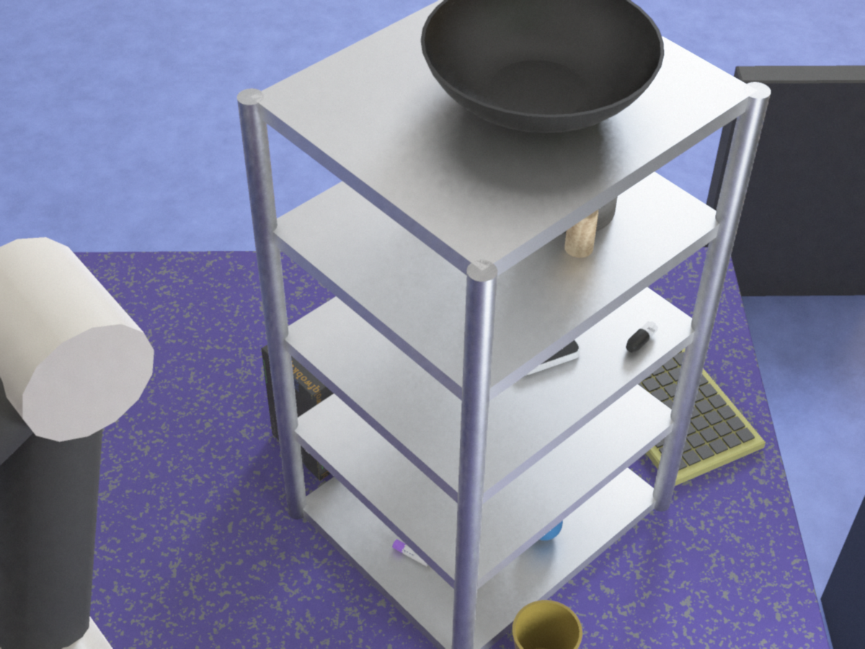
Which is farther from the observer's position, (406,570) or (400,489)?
(406,570)

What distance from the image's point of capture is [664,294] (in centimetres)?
171.8

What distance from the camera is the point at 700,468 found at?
4.949 feet

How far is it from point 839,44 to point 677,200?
276.6 centimetres

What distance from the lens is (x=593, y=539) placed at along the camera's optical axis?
56.62 inches

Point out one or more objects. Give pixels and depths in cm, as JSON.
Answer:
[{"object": "bowl", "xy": [543, 59], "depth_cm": 108.7}, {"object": "cylinder", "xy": [582, 236], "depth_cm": 111.5}]

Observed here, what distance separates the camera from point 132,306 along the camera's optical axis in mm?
1694

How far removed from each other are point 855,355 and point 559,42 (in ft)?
6.590

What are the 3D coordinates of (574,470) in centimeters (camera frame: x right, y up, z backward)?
(14.4, -14.8, -132.7)

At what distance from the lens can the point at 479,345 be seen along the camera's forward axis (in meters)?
0.964

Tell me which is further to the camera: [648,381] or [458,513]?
[648,381]

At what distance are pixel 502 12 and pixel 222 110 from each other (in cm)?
247.4

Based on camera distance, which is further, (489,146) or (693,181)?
(693,181)

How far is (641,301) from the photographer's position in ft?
4.247

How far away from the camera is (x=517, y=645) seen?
1282 millimetres

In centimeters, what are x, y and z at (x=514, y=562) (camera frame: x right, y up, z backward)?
(8.8, -25.7, -141.7)

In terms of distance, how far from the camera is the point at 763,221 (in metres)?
2.844

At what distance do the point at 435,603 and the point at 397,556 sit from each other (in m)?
0.072
